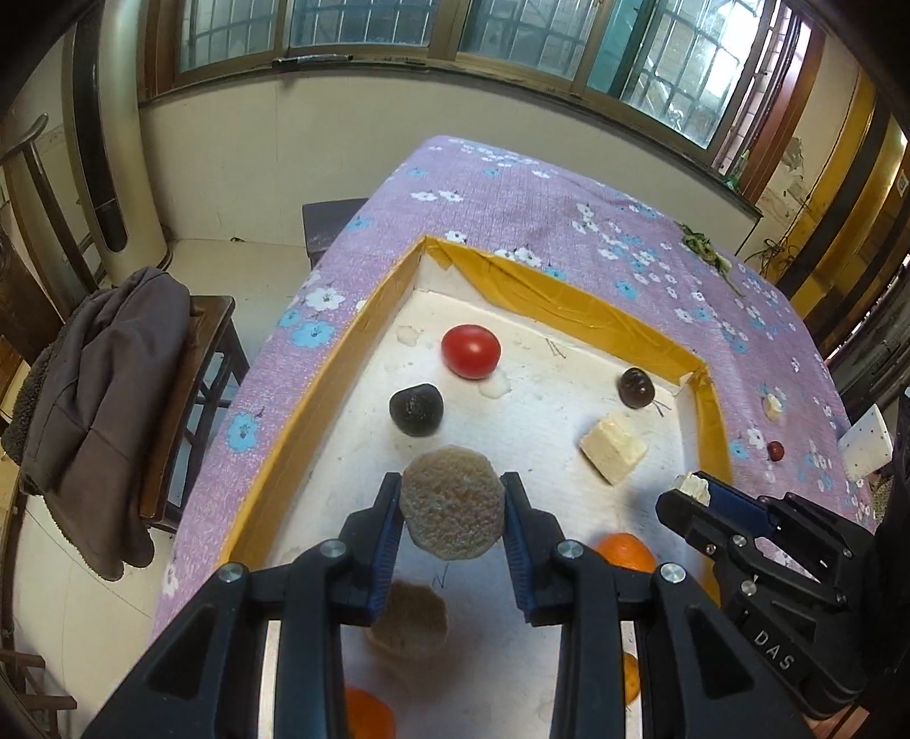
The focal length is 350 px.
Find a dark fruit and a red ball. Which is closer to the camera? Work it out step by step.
Dark fruit: at (415, 409), depth ≈ 16.0 cm
Red ball: at (472, 350), depth ≈ 18.2 cm
Compare the depths: 16.0 < 18.2
Closer to the camera: dark fruit
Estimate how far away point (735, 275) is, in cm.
46.6
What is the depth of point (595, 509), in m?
0.171
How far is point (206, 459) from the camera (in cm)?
14.5
